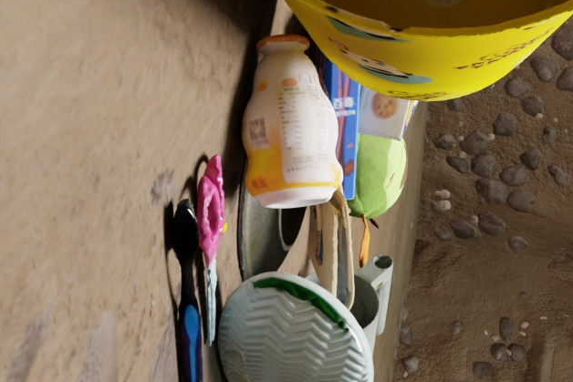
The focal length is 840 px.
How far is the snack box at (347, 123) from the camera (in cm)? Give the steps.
Edge pixels: (313, 43), (352, 200)
True size across the view ≈ 13.4 cm
Apparent size = sqrt((352 - 313)^2 + (200 - 43)^2) = 162 px
Distance = focal length * true size / apparent size = 840 * 13.4 / 162 = 69.5 cm
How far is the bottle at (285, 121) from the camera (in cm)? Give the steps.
Edge pixels: (284, 34), (293, 208)
True size across the view ≈ 11.2 cm
Apparent size = sqrt((293 - 284)^2 + (208 - 34)^2) = 174 px
Distance = focal length * true size / apparent size = 840 * 11.2 / 174 = 54.1 cm
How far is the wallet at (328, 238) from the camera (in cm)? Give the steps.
Edge pixels: (336, 188), (348, 307)
True size across the view ≈ 9.1 cm
Apparent size = sqrt((348 - 336)^2 + (307 - 188)^2) = 120 px
Distance = focal length * true size / apparent size = 840 * 9.1 / 120 = 63.7 cm
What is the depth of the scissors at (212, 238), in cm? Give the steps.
Edge pixels: (207, 160), (214, 340)
True size across the view ≈ 10.4 cm
Apparent size = sqrt((214 - 207)^2 + (340 - 160)^2) = 180 px
Distance = focal length * true size / apparent size = 840 * 10.4 / 180 = 48.5 cm
